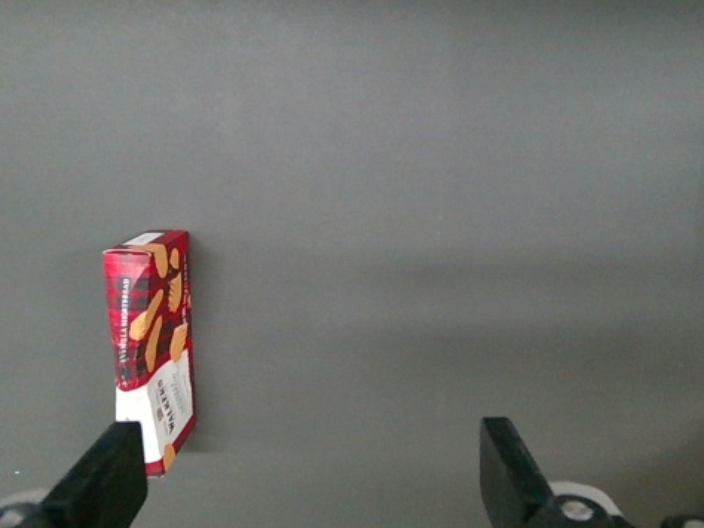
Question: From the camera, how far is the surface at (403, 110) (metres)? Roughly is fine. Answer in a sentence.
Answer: The range from the camera to the surface at (403, 110) is 0.52 metres.

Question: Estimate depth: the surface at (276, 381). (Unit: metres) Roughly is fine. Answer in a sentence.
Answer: The distance from the camera to the surface at (276, 381) is 0.57 metres.

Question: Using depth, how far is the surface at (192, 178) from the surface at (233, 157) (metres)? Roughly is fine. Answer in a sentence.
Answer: The real-world distance between the surface at (192, 178) and the surface at (233, 157) is approximately 0.04 metres.

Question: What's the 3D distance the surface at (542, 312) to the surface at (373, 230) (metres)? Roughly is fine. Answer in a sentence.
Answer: A straight line from the surface at (542, 312) to the surface at (373, 230) would be 0.18 metres long.

